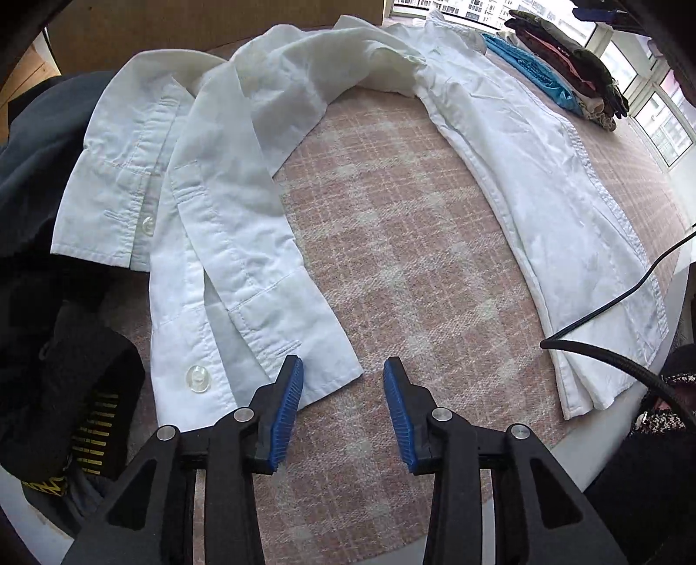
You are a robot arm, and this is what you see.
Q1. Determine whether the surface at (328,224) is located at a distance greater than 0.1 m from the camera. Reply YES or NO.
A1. YES

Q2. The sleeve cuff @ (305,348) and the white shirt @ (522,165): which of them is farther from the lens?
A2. the white shirt

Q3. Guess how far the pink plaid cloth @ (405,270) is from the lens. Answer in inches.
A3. about 5.6 in

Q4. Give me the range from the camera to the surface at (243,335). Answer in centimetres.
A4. about 12.4 cm

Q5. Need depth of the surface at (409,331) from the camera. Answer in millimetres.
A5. about 132 mm

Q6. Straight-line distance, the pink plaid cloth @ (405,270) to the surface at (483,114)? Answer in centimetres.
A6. about 15.8 cm

